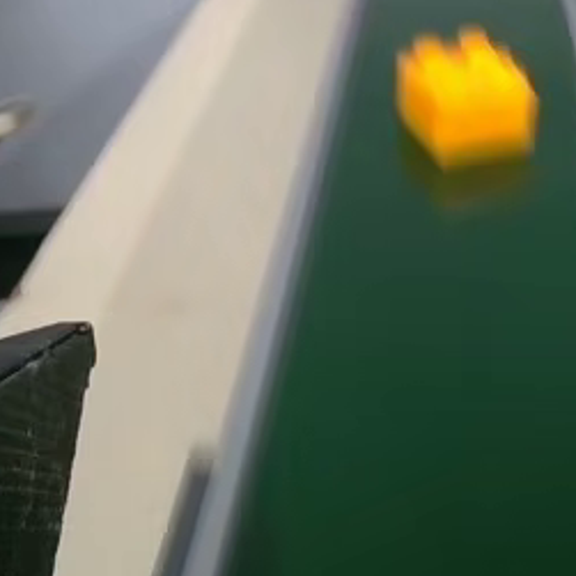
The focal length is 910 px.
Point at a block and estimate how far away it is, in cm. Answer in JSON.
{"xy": [469, 99], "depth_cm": 24.7}
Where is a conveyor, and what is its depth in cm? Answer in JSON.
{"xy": [464, 485], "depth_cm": 15.8}
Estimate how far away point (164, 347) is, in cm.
30.8
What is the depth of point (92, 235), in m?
0.361
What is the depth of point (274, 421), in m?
0.171
